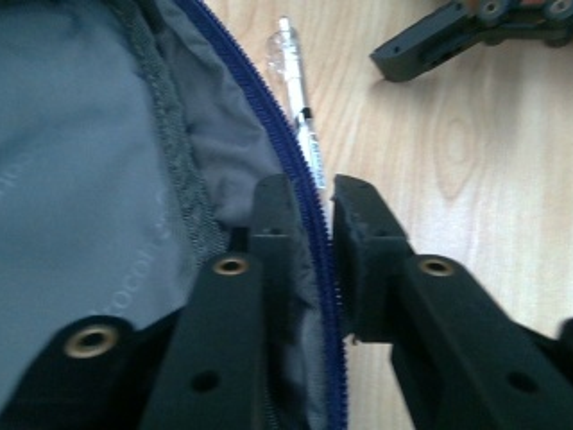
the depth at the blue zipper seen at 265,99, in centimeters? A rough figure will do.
11 centimeters
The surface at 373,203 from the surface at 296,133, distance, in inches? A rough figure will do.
3 inches
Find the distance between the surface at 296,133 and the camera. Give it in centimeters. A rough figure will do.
15 centimeters
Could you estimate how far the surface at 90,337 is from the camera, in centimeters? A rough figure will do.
6 centimeters
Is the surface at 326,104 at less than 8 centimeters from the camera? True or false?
false
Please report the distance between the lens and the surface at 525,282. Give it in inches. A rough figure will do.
6 inches
